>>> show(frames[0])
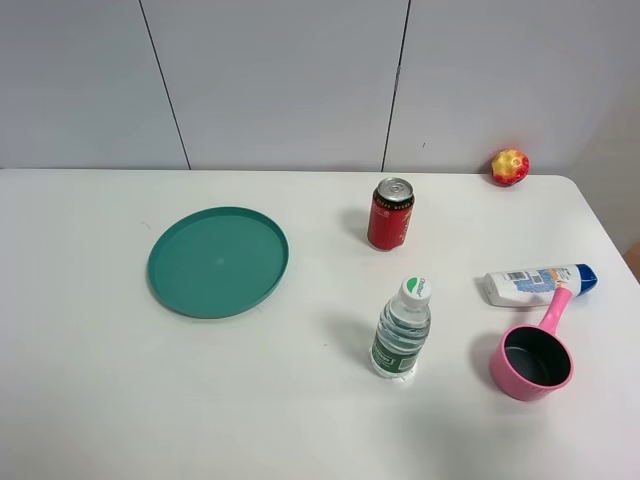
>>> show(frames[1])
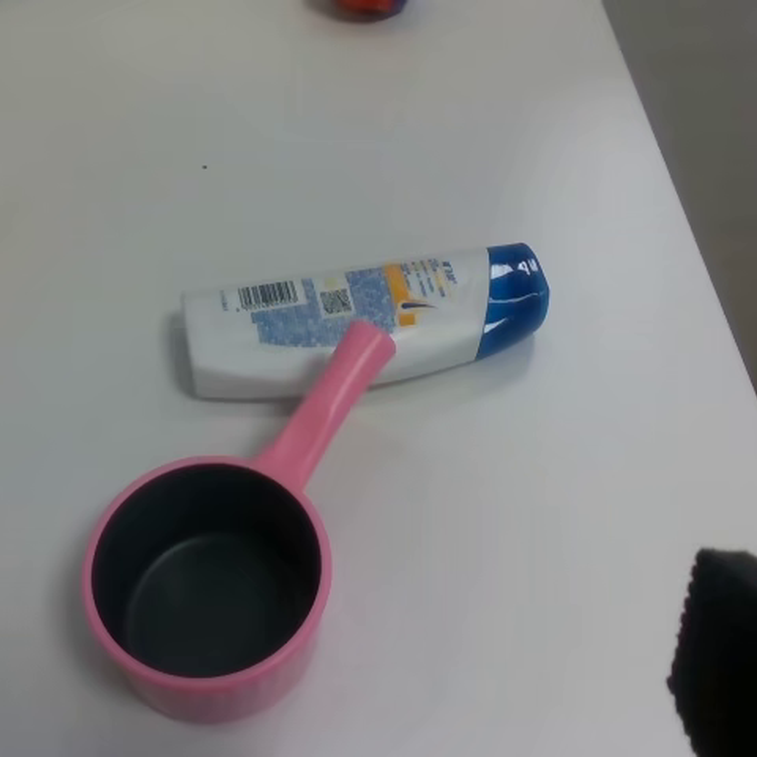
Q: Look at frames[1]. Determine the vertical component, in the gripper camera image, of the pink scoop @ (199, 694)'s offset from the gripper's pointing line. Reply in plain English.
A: For the arm to point straight at the pink scoop @ (199, 694), its up/down shift in the gripper's own frame is 143 millimeters down.
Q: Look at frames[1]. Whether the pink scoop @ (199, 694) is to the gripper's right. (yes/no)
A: no
